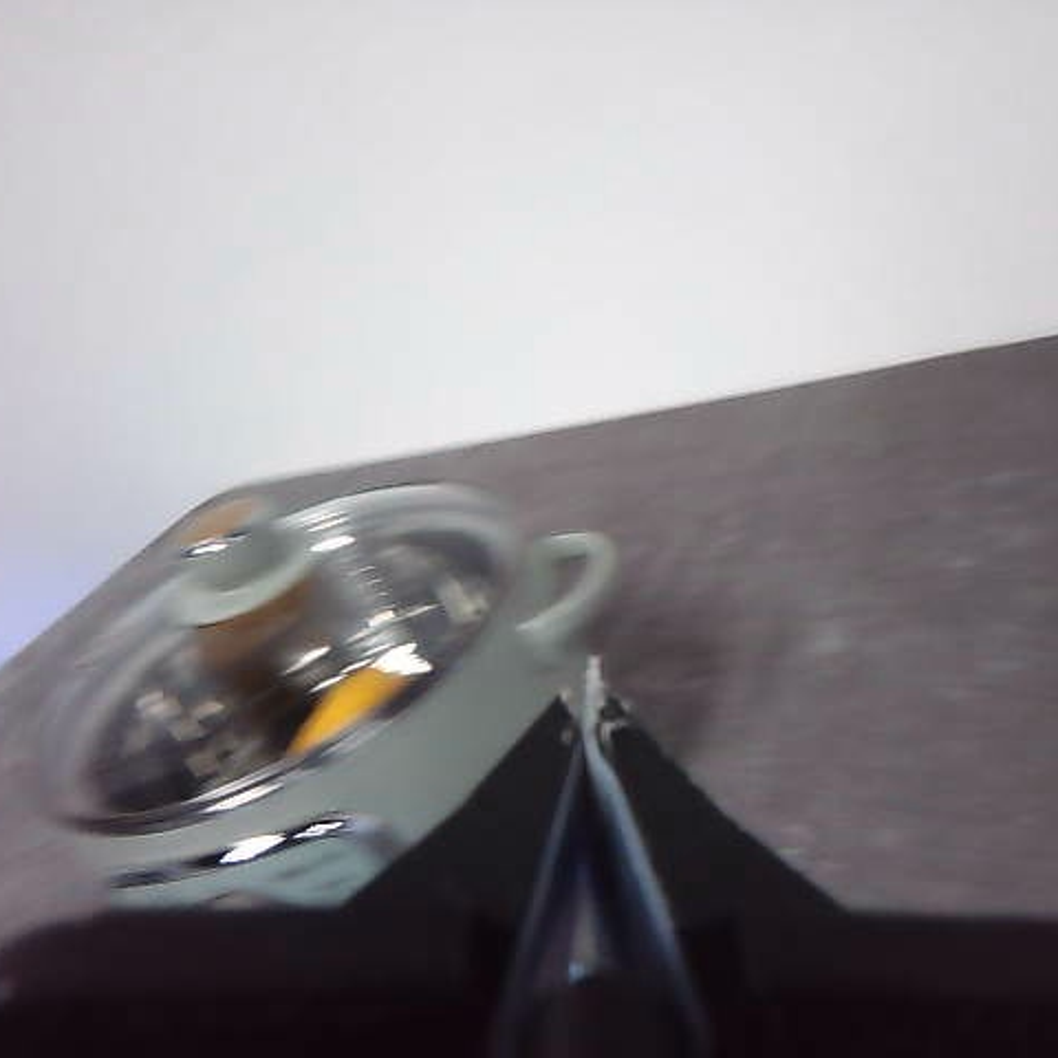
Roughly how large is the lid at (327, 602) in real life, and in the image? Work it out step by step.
Physical span ≈ 23.6 cm
Edge pixels: (42, 756), (502, 508)
Span in the image = √((502 - 42)² + (756 - 508)²) = 523 px
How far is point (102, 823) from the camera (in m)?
0.382
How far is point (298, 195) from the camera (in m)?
0.889
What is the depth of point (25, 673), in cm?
87.7
